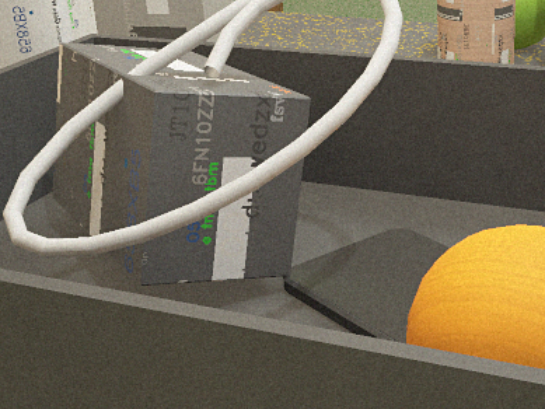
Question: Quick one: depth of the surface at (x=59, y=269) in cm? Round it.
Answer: About 46 cm.

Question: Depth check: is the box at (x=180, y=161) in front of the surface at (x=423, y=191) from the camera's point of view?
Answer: Yep.

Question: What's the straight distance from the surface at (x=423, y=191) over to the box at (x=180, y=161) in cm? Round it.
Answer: About 17 cm.

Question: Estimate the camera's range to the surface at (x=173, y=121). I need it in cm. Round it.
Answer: About 38 cm.

